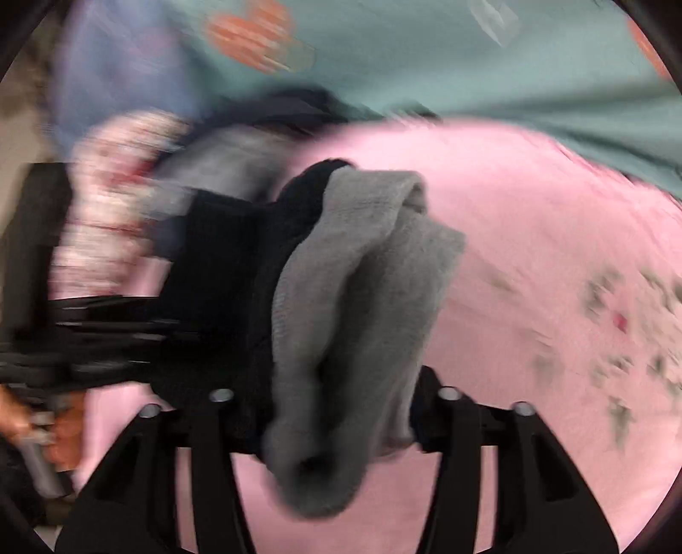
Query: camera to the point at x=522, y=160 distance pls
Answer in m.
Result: Estimated at 0.212 m.
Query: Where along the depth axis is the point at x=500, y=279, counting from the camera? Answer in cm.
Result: Close to 18.5 cm.
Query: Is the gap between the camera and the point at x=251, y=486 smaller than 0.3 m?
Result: yes
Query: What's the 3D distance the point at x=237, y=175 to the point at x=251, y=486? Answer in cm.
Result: My estimate is 31.1 cm.
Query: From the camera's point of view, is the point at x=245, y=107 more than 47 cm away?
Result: no
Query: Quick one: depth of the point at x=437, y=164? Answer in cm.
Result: It's about 25.3 cm away.
